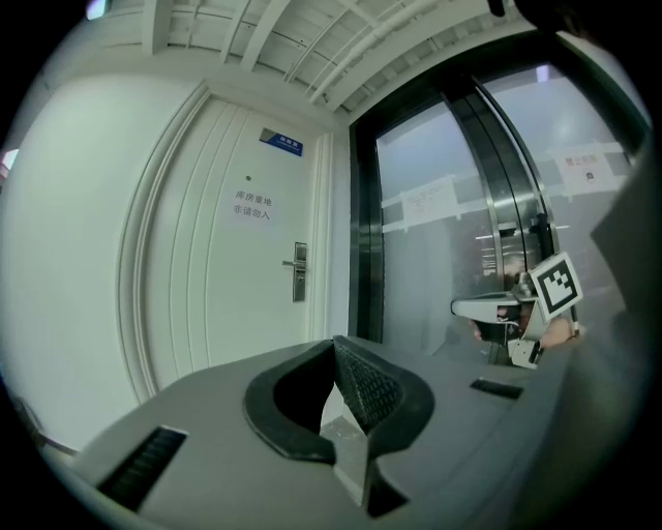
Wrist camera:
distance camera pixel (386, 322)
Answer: Approximately 98.2 centimetres.
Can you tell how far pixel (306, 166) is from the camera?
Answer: Approximately 97.5 centimetres.
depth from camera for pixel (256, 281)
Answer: Approximately 72.0 centimetres.
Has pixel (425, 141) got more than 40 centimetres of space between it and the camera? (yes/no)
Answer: Yes.
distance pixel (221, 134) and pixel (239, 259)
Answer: Approximately 73.7 centimetres.
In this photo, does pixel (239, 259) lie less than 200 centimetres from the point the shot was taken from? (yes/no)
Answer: Yes.
